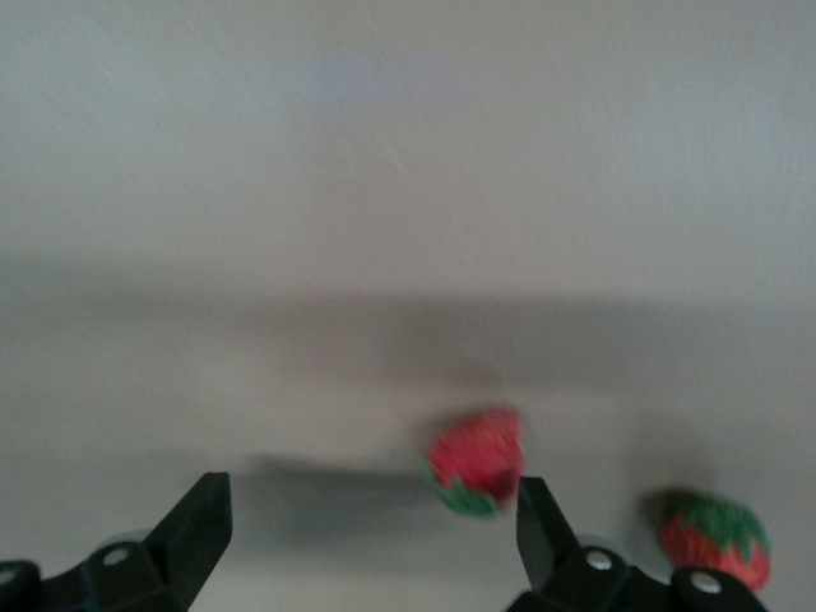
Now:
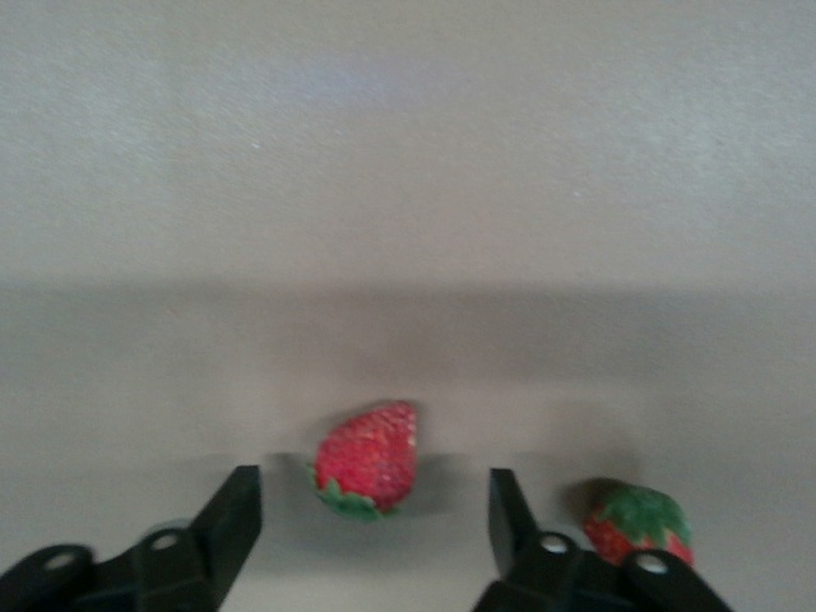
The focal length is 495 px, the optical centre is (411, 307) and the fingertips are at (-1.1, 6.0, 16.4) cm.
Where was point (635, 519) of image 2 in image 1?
[720, 527]
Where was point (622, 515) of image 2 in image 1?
[708, 523]
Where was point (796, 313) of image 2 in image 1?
out of view
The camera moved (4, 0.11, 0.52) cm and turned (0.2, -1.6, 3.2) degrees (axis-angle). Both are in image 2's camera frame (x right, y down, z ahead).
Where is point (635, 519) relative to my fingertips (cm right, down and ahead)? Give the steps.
Match in image 1: (720, 527)
Lens distortion: small
Corrected for the turn = (720, 527) rotated by (-0.2, 1.6, -3.2) degrees = (752, 515)
Shift in x = 752 - 635 = 117 px
Pixels from centre = 752 - 411 = 341 px
Depth = (focal length * move right - pixels from centre * move ahead) / shift = (495 * 4 - 341 * 0.52) / 117 = (1980 - 177.32) / 117 = 1802.68 / 117 = 15.4 cm
Right of the camera ≈ 7.1 cm
Down from the camera ≈ 6.7 cm
Offset = (right, down, depth) - fingertips = (7.1, 6.7, 15.4) - (-1.1, 6.0, 16.4) = (8.2, 0.7, -1.0) cm
Is that point where the fingertips would close? no
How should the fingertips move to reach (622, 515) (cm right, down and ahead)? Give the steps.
Match in image 1: (708, 523)
Lens distortion: small
Corrected for the turn = (708, 523) rotated by (-0.2, 1.6, -3.2) degrees = (740, 511)
Shift in x = 740 - 622 = 118 px
Pixels from centre = 740 - 411 = 329 px
Depth = (focal length * move right - pixels from centre * move ahead) / shift = (495 * 4 - 329 * 0.52) / 118 = (1980 - 171.08) / 118 = 1808.92 / 118 = 15.3 cm
Right of the camera = (x - centre x) * depth / focal length = (622 - 411) * 15.3 / 495 = 6.5 cm
Down from the camera = (y - centre y) * depth / focal length = (515 - 307) * 15.3 / 495 = 6.4 cm
Offset = (right, down, depth) - fingertips = (6.5, 6.4, 15.3) - (-1.1, 6.0, 16.4) = (7.6, 0.4, -1.1) cm
Is that point where the fingertips would close? no
